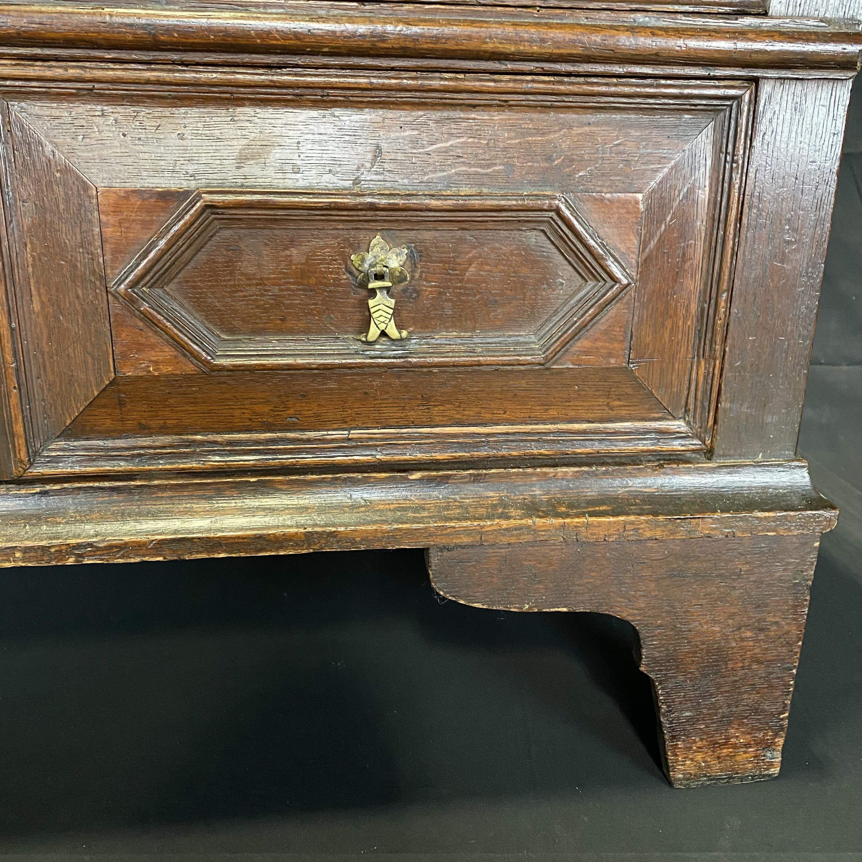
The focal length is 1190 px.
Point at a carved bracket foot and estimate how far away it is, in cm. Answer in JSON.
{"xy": [679, 630], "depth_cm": 79.5}
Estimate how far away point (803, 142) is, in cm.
72.2
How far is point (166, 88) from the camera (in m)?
0.671
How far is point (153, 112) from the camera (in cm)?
67.7
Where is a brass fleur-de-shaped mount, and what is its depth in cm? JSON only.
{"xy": [380, 283], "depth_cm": 71.8}
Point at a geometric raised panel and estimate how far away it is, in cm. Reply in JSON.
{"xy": [318, 295], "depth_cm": 72.6}
